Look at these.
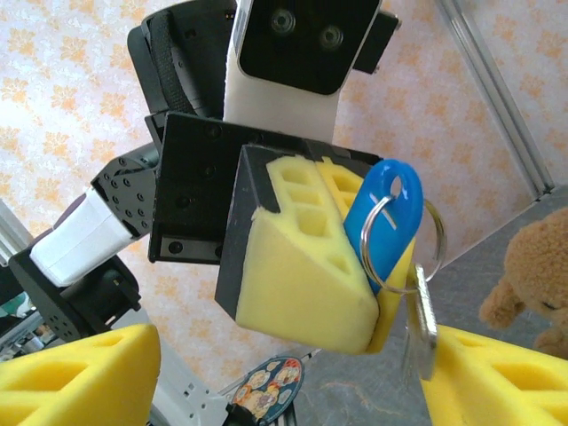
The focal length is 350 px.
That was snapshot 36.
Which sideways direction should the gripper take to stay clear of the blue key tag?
Left.
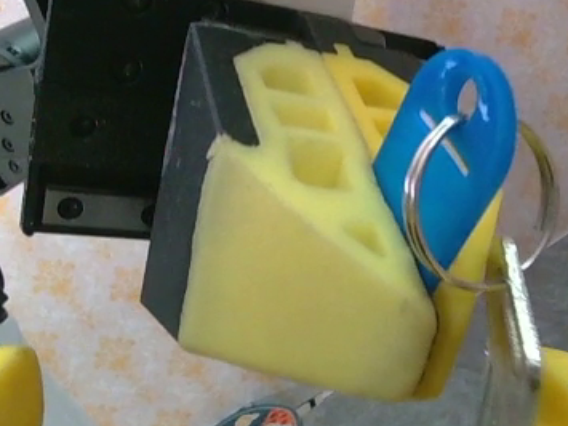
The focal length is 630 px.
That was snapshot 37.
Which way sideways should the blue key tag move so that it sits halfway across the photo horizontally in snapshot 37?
Left.
